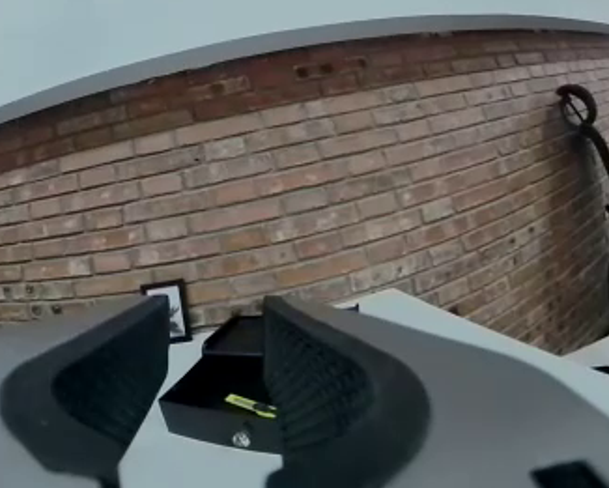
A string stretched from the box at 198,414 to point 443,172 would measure 0.815 metres.
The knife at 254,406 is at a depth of 0.400 metres.
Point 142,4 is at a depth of 0.450 metres.
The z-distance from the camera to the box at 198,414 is 0.318 metres.
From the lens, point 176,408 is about 0.324 metres away.
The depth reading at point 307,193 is 0.723 metres.
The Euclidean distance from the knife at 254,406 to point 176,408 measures 0.116 metres.
